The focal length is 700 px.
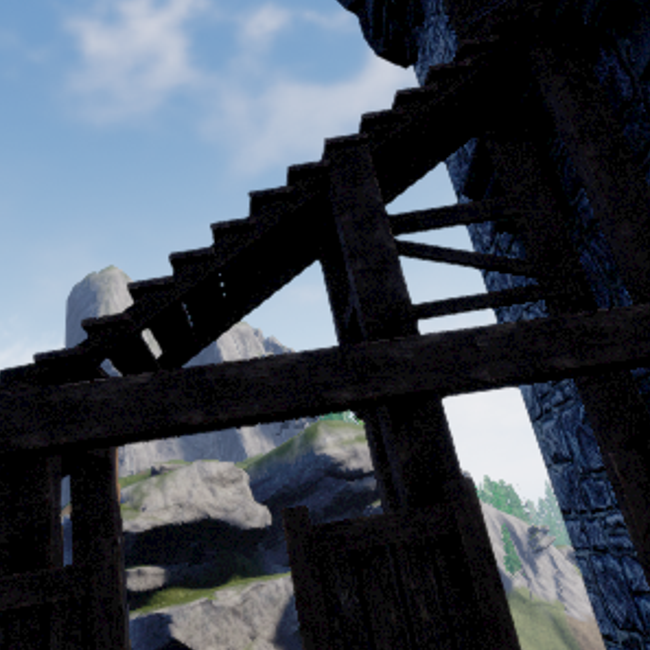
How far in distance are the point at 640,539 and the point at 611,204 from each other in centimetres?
245

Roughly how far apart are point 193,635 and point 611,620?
6946 cm

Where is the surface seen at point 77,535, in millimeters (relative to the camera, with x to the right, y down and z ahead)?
(-2077, 1681, 5972)

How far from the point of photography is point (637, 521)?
428cm

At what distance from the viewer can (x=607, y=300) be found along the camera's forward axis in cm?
737

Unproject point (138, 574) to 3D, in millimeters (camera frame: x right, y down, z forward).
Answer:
(-19381, 24477, 74769)

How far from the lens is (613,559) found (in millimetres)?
9157

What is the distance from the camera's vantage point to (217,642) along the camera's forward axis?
73925 mm

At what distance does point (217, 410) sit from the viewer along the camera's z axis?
4.57 metres

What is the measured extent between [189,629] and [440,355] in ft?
244

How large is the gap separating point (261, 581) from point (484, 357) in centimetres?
7847

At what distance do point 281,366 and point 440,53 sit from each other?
7.95 metres

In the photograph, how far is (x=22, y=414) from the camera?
436cm

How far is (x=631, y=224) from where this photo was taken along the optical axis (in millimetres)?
5479

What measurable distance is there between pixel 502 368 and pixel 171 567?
79.1 m

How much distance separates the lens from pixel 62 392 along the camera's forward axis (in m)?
4.44

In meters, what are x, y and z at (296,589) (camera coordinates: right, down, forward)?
(-0.19, 1.36, 4.04)

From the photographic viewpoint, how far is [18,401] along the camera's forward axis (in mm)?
4378
